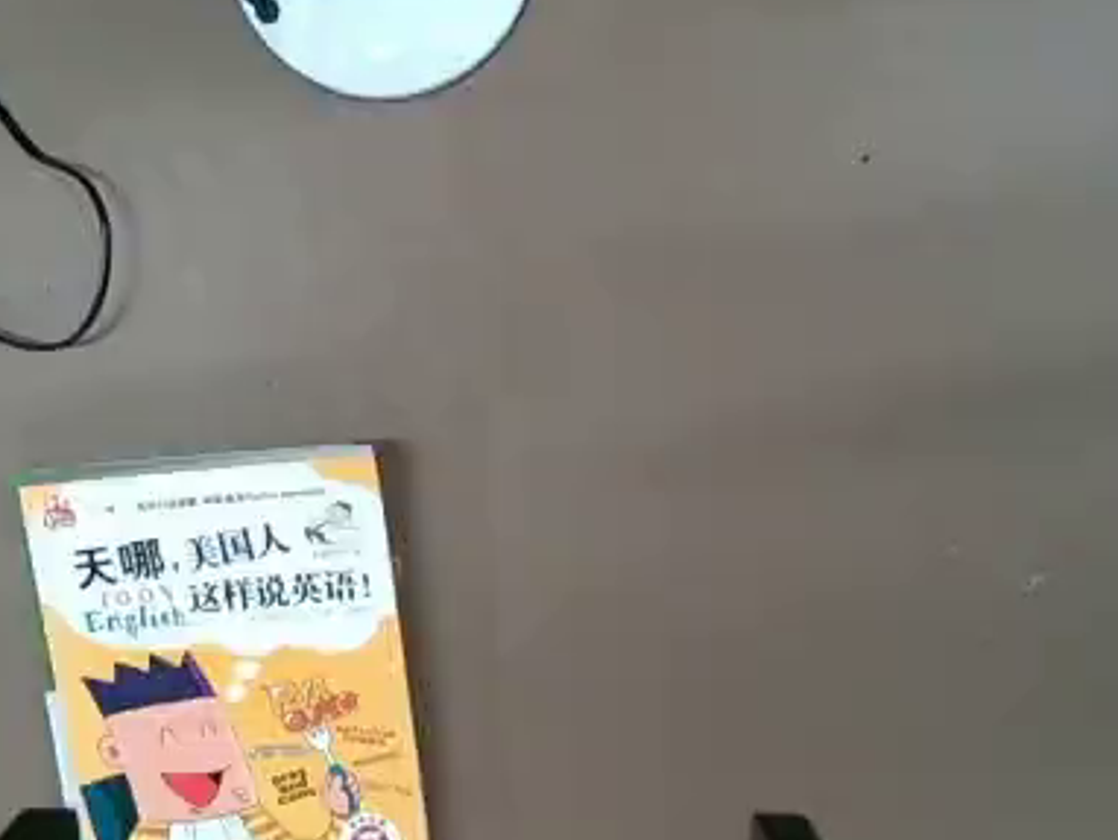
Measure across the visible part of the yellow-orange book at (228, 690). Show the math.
Physical span ≈ 18.5 cm
Edge pixels: (48, 714), (405, 667)
Span in the image = √((405 − 48)² + (714 − 667)²) = 360 px
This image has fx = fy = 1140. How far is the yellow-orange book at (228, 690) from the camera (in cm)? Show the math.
Distance = focal length × physical span ÷ span in the image = 1140 × 18.5 ÷ 360 = 58.6 cm
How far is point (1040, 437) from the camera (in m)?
0.547
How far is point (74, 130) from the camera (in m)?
0.542
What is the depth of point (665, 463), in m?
0.558
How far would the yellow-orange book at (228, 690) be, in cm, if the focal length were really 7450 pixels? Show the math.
Distance = focal length × physical span ÷ span in the image = 7450 × 18.5 ÷ 360 = 382.8 cm
